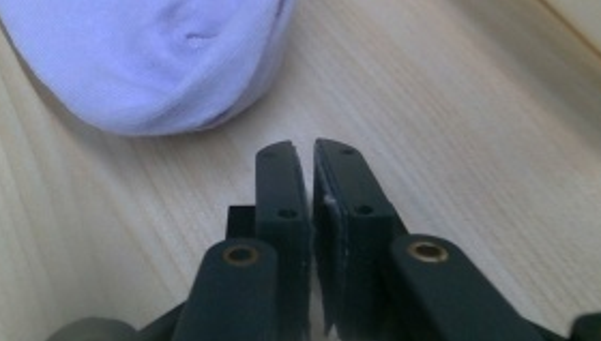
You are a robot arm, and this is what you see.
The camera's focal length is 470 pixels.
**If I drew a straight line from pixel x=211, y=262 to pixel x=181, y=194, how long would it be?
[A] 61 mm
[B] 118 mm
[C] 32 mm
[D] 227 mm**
A

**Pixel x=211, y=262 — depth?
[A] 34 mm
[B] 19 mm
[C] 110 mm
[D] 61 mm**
D

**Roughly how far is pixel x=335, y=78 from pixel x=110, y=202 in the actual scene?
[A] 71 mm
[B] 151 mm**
A

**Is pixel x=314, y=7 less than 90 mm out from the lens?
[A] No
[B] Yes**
A

